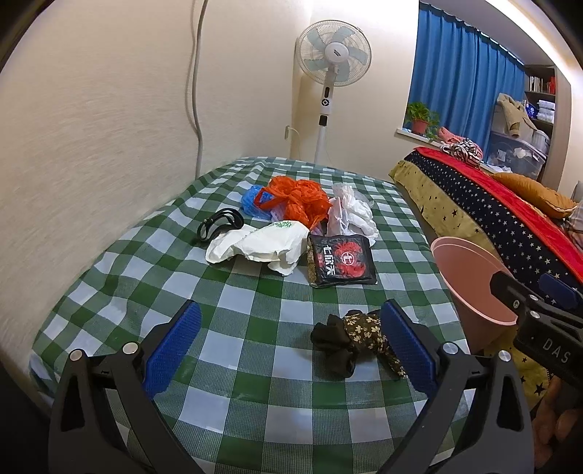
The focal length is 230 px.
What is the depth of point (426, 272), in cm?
27.9
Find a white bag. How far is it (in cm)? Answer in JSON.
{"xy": [262, 243], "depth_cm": 24.8}
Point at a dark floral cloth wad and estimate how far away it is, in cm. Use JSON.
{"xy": [353, 339], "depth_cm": 15.6}
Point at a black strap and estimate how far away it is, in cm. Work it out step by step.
Pixel: (219, 226)
Opposite edges: (196, 234), (241, 214)
Apparent size = √((241 - 196)² + (234 - 214)²) = 49 px
Actual size ≈ 6.7 cm
Depth = focal length · actual size / apparent size = 230 · 6.7 / 49 = 31.4 cm
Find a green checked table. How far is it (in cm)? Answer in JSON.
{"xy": [255, 299], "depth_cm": 22.0}
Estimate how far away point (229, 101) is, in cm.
47.7
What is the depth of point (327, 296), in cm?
23.8
